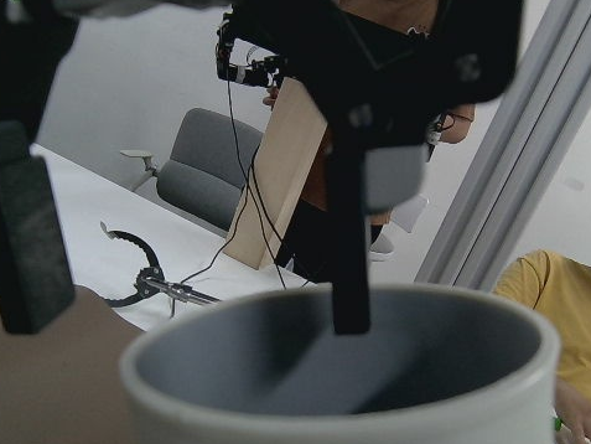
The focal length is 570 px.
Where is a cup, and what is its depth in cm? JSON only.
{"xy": [296, 440], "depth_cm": 7.9}
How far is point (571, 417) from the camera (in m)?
1.01
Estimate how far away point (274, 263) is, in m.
1.30
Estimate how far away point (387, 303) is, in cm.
15.1
